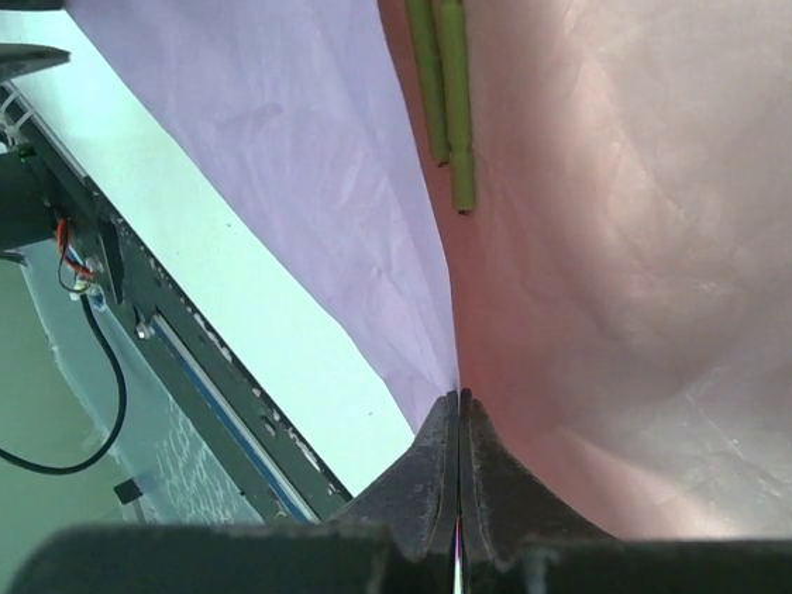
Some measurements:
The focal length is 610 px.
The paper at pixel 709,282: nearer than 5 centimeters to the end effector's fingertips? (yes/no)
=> no
